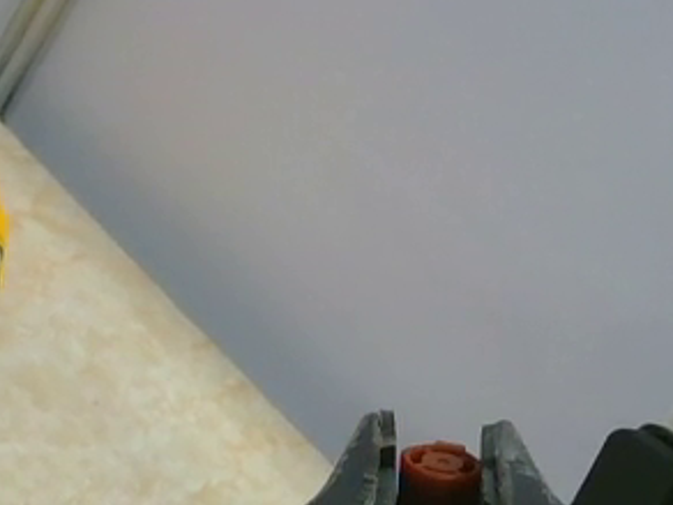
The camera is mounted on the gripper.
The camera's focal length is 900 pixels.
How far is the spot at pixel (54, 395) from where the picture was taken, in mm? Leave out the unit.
669

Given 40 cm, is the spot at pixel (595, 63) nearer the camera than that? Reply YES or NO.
NO

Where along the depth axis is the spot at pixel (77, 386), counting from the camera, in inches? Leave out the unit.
27.2

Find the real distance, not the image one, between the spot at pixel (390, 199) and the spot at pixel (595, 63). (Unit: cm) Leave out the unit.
21.1

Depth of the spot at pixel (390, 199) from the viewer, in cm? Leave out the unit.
80.6

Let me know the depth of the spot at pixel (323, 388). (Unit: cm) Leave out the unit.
85.8

